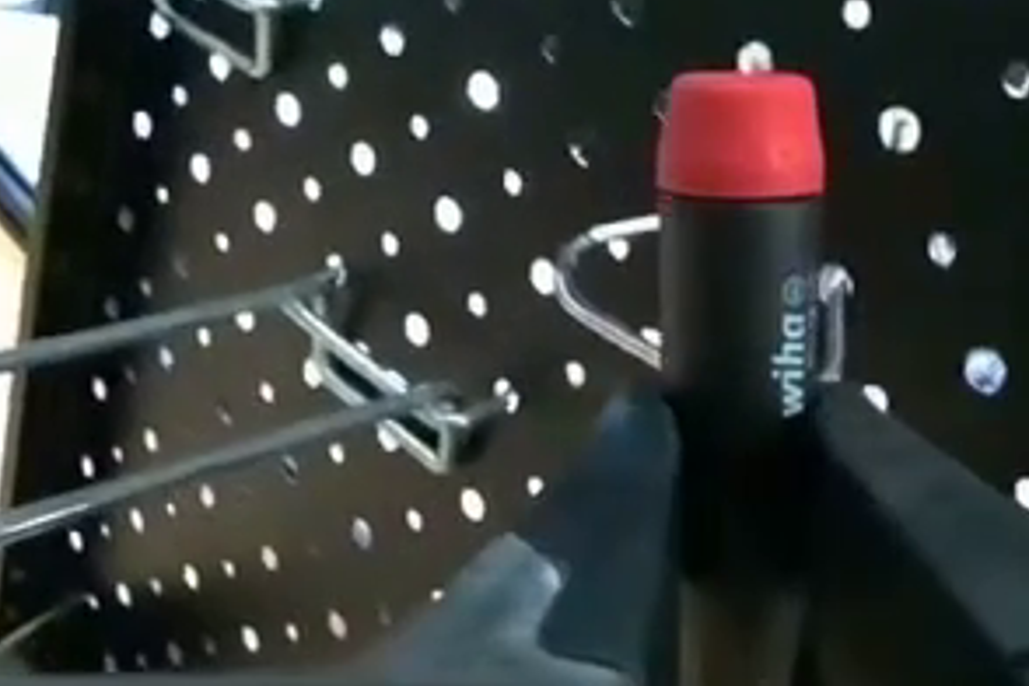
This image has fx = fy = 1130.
the red cap real width: 1.4 cm
sensor-to-red cap distance: 9.7 cm
